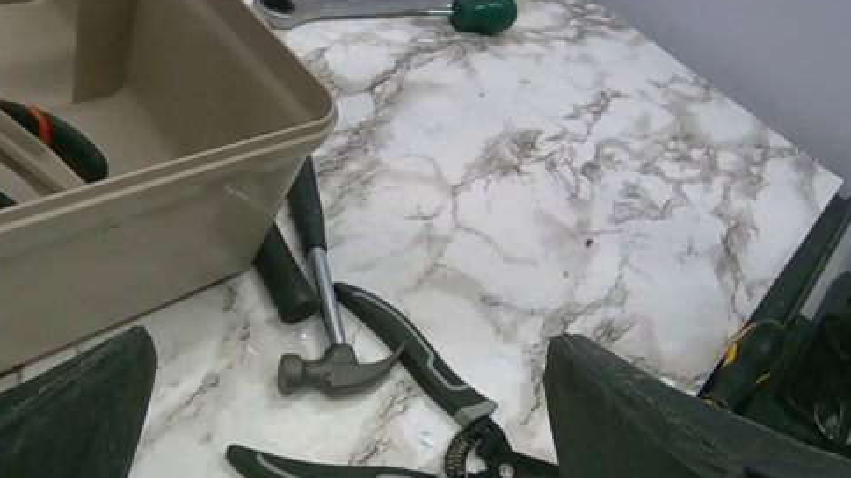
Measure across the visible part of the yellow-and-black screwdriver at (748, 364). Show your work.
True size ≈ 3.1 cm
Opposite edges: (724, 352), (769, 376)
Apparent size = √((769 - 724)² + (376 - 352)²) = 51 px
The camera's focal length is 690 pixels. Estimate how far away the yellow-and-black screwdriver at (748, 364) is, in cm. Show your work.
Distance = focal length × true size / apparent size = 690 × 3.1 / 51 = 41.9 cm
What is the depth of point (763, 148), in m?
0.673
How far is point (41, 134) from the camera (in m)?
0.351
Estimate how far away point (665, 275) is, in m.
0.482
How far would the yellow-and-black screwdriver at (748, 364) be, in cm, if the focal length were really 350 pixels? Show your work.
Distance = focal length × true size / apparent size = 350 × 3.1 / 51 = 21.3 cm
